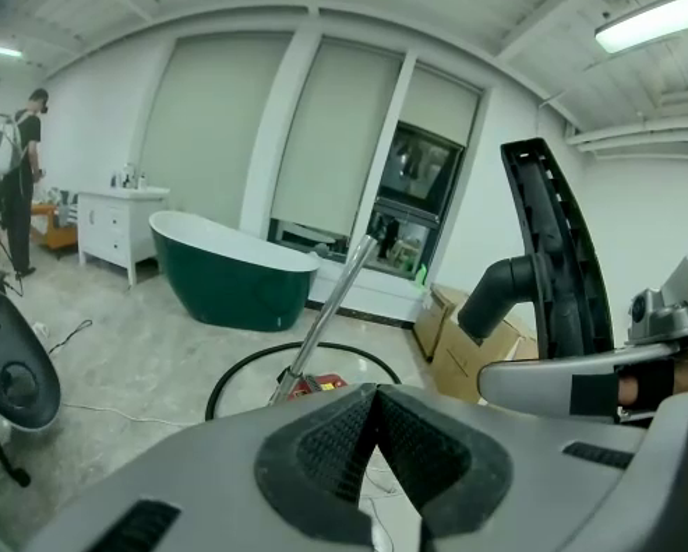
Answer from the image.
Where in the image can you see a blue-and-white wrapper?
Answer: Not in frame.
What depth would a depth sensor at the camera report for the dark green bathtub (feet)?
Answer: 4.0
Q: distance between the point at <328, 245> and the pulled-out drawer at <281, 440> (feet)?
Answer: Can't see any pulled-out drawer.
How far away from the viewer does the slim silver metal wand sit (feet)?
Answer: 1.4
